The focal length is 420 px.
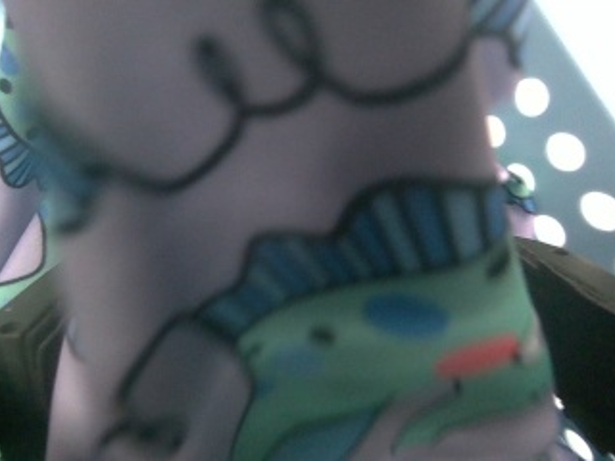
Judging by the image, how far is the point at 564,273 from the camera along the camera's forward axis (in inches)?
3.08

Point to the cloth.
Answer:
(268, 193)

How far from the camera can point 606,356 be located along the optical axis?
7.2 cm

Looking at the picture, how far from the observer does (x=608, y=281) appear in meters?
0.08

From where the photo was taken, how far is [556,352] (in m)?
0.08

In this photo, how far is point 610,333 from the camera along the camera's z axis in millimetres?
71

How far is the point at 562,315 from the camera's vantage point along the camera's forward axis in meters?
0.08

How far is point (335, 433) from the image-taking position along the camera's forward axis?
62mm
